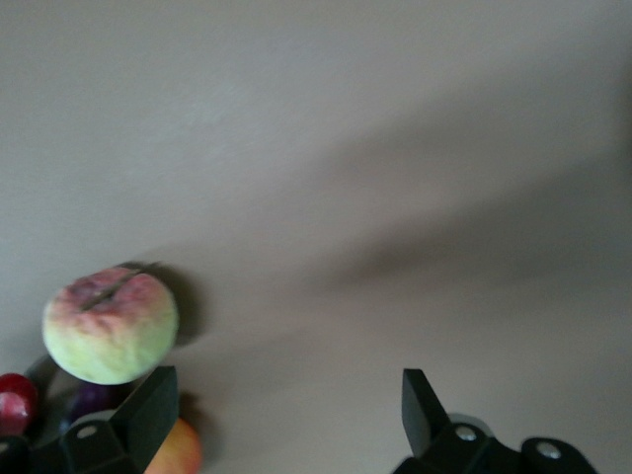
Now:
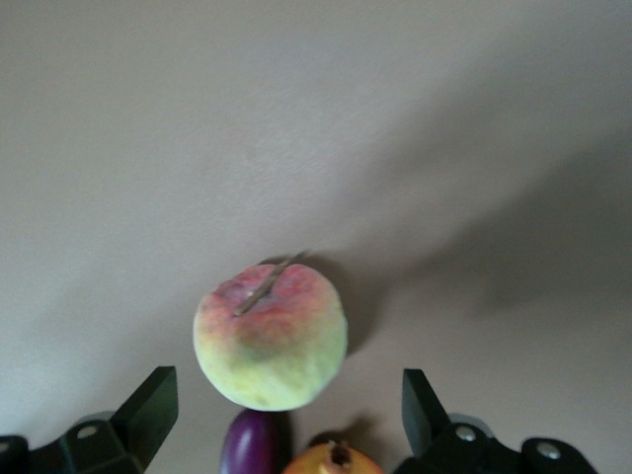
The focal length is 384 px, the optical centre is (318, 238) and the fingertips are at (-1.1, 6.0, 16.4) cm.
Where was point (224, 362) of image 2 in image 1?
[63, 345]
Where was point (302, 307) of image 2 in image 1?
[131, 313]
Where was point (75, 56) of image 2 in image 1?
out of view
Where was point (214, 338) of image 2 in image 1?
[57, 325]
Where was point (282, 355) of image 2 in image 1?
[106, 346]
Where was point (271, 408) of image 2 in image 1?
[96, 382]
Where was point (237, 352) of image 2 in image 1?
[73, 339]
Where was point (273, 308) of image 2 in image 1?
[109, 310]
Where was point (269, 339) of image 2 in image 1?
[97, 334]
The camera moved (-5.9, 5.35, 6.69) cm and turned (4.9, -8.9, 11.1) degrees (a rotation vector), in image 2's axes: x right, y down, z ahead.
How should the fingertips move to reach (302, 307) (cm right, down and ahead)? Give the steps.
Match in image 1: (131, 313)
Lens distortion: small
Corrected for the turn = (131, 313) rotated by (-4.9, 8.9, -11.1) degrees = (216, 370)
Disparity in x = 216 - 302 = -86 px
Pixels from centre = 216 - 318 = -102 px
Depth = (focal length * move right - pixels from centre * move ahead) / disparity = (384 * (-5.9) - (-102) * 6.69) / (-86) = (-2265.6 - (-682.38)) / (-86) = -1583.22 / (-86) = 18.4 cm
Right of the camera = (x - centre x) * depth / focal length = (302 - 318) * 18.4 / 384 = -0.8 cm
Down from the camera = (y - centre y) * depth / focal length = (307 - 238) * 18.4 / 384 = 3.3 cm
Offset = (right, down, depth) - fingertips = (-0.8, 3.3, 18.4) - (-1.1, 6.0, 16.4) = (0.3, -2.7, 2.0) cm
Between the fingers? no
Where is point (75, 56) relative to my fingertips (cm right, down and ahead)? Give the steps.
Match in image 1: out of view, so can't triangulate
Depth ≈ 23.4 cm
Right of the camera ≈ -15.0 cm
Down from the camera ≈ -11.2 cm
Offset = (right, down, depth) - fingertips = (-15.0, -11.2, 23.4) - (-1.1, 6.0, 16.4) = (-13.9, -17.2, 7.0) cm
Between the fingers? no
